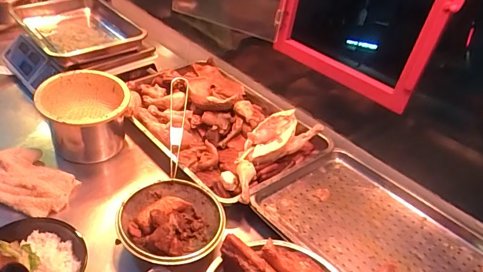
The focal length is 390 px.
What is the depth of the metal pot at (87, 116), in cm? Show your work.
Endpoints: (33, 101), (129, 101)
Physical size ≈ 21.2 cm
Apparent size = 129 - 33 = 96 px
Depth = focal length · physical size / apparent size = 390 · 21.2 / 96 = 86.1 cm
